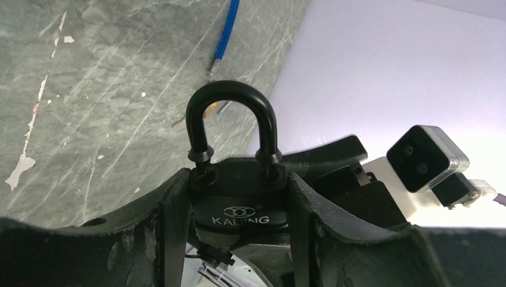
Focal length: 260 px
required jaw opening for the black KAIJING padlock at pixel (236, 186): 0.040 m.
camera range to the black KAIJING padlock at pixel (236, 186): 0.125 m.
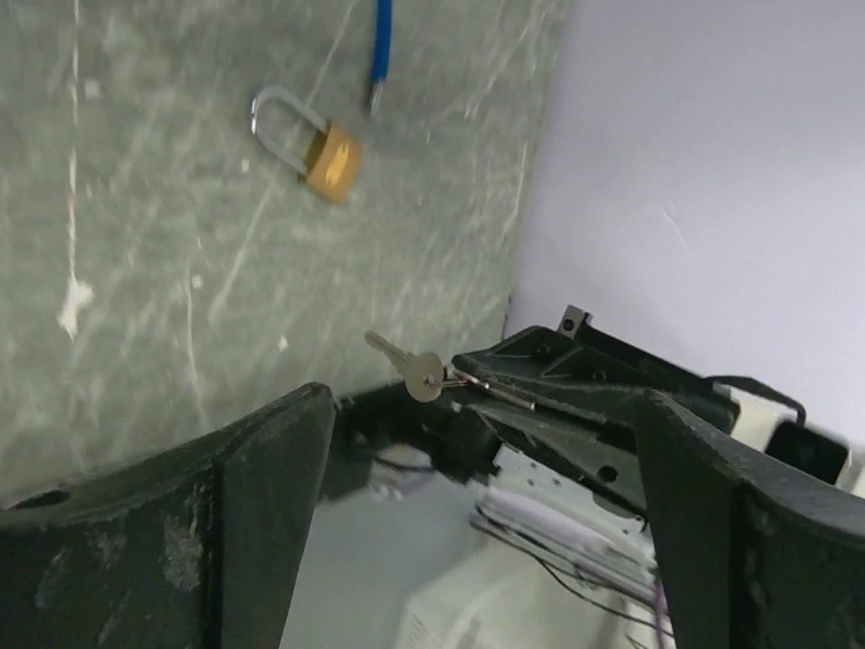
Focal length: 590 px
camera range to the small key at pixel (418, 368): 0.226 m.
